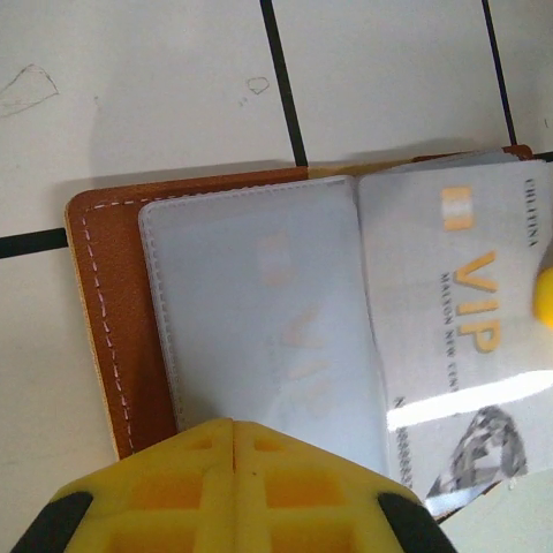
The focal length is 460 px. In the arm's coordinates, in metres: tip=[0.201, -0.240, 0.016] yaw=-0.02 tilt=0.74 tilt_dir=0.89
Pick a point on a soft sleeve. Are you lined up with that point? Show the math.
Soft sleeve: pixel (258, 310)
Going straight down, the gripper lands at: (206, 435)
Offset right in the image ≈ 0.007 m
Offset up in the image ≈ 0.028 m
Image right, in the arm's axes = (cos(yaw), sin(yaw)) = (cos(-0.02), sin(-0.02)) = (1.000, -0.020)
Image up, in the arm's axes = (-sin(yaw), cos(yaw)) = (0.020, 1.000)
Move = offset right × image right + offset up × image up = 0.007 × (1.000, -0.020) + 0.028 × (0.020, 1.000) = (0.008, 0.028) m
New position = tip + move = (0.201, -0.240) + (0.008, 0.028) = (0.209, -0.212) m
Distance to move = √(0.008² + 0.028²) = 0.029 m
Lined up (within 0.02 m)? 0.029 ≥ 0.02, so no
